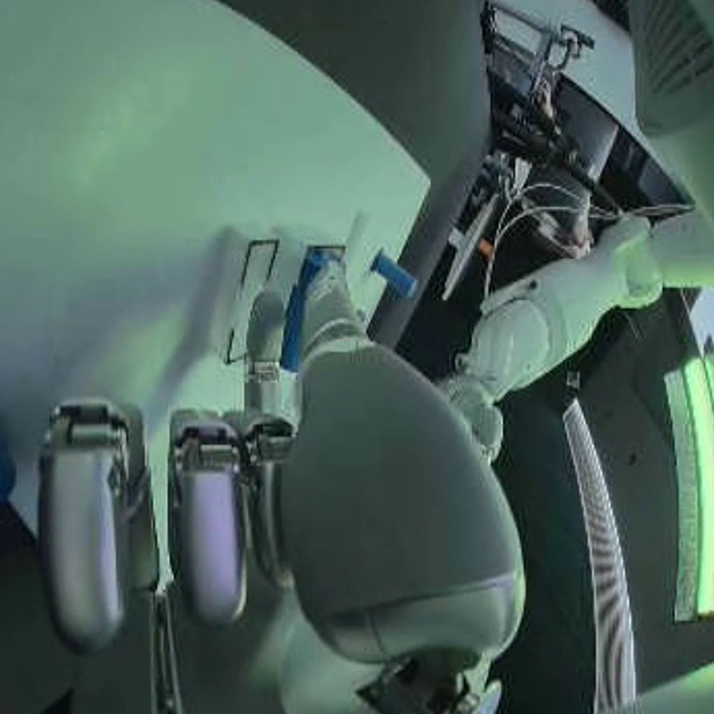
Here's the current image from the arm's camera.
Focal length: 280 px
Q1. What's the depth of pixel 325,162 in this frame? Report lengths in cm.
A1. Pixel 325,162 lies at roughly 14.1 cm from the camera.

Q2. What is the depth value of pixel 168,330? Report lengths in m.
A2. Pixel 168,330 has a depth from the camera of 0.103 m.

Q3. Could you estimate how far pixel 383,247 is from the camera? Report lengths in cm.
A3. Pixel 383,247 sits 28.5 cm from the camera.

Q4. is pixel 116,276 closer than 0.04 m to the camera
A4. No

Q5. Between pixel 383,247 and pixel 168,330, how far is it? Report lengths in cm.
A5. Measured point to point, pixel 168,330 and pixel 383,247 are 22.8 cm apart.

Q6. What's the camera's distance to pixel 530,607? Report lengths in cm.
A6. The camera is separated from pixel 530,607 by 103.4 cm.

